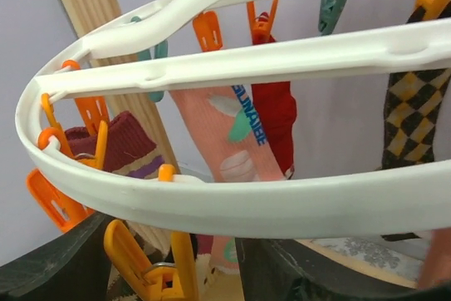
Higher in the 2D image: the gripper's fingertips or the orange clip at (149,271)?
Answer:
The gripper's fingertips
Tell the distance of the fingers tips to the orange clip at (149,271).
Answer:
Approx. 1 inch
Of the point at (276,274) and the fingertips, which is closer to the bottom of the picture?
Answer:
The point at (276,274)
